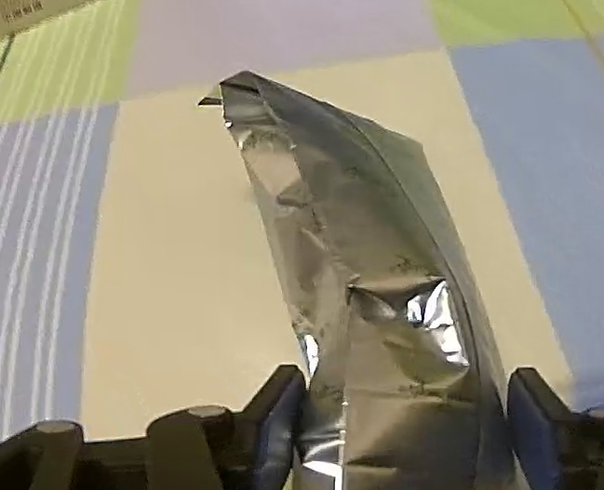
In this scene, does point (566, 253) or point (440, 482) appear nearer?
point (440, 482)

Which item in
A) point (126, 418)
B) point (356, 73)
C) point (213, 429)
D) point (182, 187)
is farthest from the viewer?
point (356, 73)

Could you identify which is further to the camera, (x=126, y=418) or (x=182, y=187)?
(x=182, y=187)

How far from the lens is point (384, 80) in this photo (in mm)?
286

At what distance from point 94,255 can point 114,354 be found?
4.3 centimetres

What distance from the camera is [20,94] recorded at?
0.306 metres

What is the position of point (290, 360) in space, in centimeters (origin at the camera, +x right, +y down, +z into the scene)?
(-0.4, 3.5, 20.8)

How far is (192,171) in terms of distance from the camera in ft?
0.862

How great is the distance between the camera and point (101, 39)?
328 mm

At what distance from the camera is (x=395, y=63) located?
293 millimetres

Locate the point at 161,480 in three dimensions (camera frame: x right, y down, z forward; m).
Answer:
(-0.019, 0.030, 0.084)

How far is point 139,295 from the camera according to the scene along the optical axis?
22.8cm

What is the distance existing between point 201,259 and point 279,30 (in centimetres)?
13.5

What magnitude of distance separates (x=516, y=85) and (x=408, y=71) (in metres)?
0.047

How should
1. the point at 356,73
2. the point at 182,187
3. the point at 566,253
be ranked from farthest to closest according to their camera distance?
the point at 356,73, the point at 182,187, the point at 566,253

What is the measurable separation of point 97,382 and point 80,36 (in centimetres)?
19.8

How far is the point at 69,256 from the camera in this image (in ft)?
0.792

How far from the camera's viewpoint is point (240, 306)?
0.729 ft

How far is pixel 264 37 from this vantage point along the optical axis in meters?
0.315

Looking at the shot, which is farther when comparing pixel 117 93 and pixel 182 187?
pixel 117 93

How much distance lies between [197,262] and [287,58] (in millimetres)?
115

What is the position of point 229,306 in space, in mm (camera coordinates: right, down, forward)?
(-23, 20, 222)
